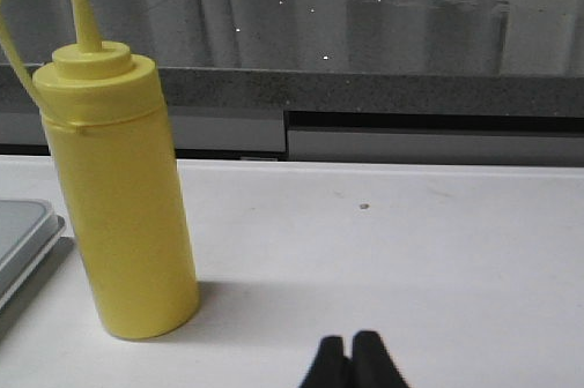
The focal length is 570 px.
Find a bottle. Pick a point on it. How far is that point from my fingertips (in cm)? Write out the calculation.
Where the fingertips would meet: pixel (363, 378), depth ≈ 11.7 cm
Bottle: pixel (100, 99), depth ≈ 27.7 cm
Ahead = object depth - fingertip depth = 27.7 - 11.7 = 16.0 cm
Right of the fingertips ≈ -12.3 cm
Down from the fingertips ≈ -9.1 cm
Straight-line distance = sqrt(ahead^2 + right^2 + down^2) = sqrt(16.0^2 + (-12.3)^2 + (-9.1)^2) = 22.1 cm
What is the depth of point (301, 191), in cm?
53.3
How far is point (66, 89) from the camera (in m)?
0.273
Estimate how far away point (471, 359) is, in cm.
34.3
